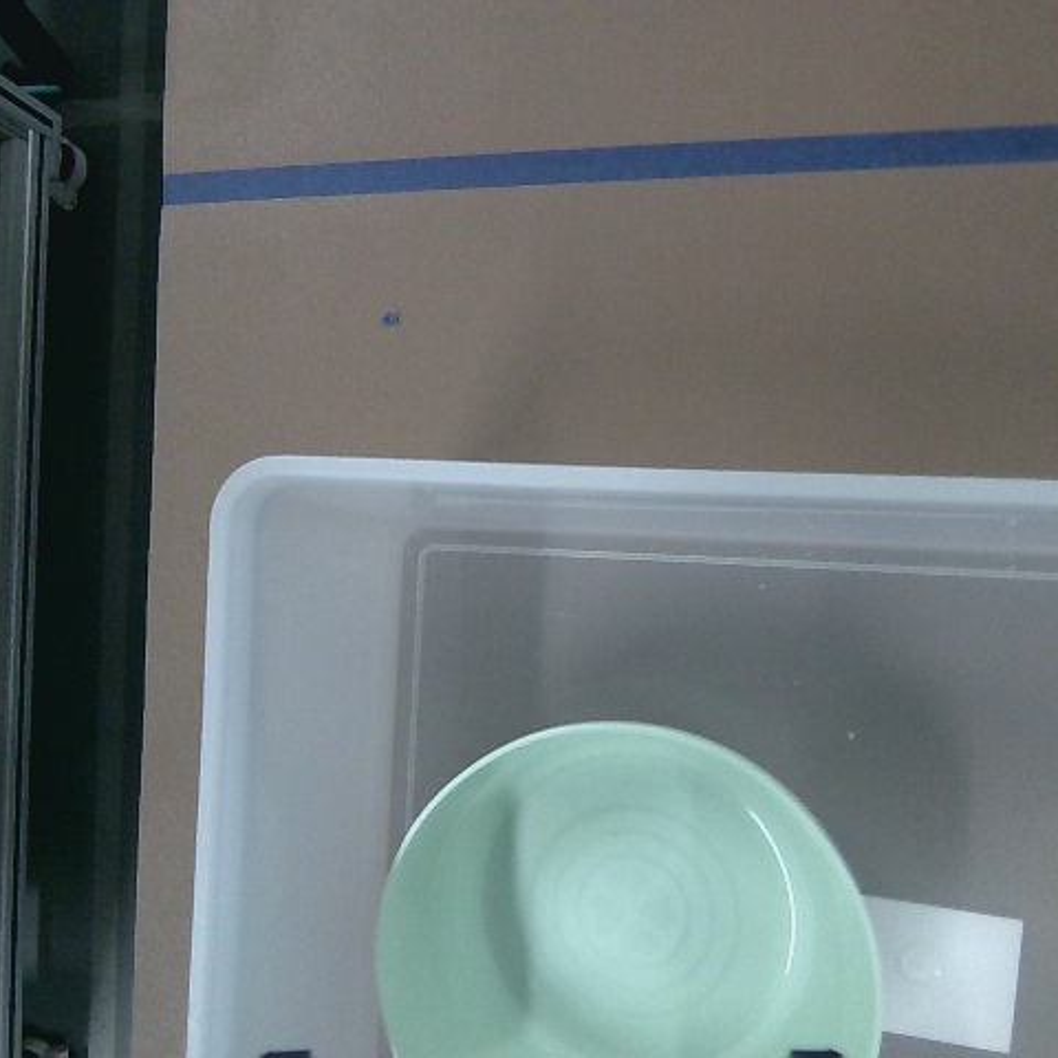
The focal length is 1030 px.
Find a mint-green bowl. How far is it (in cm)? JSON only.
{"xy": [631, 904], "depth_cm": 29.2}
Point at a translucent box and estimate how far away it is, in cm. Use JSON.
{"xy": [653, 483], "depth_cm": 19.5}
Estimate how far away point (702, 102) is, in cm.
29.5
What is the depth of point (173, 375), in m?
0.326
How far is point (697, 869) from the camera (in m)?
0.288
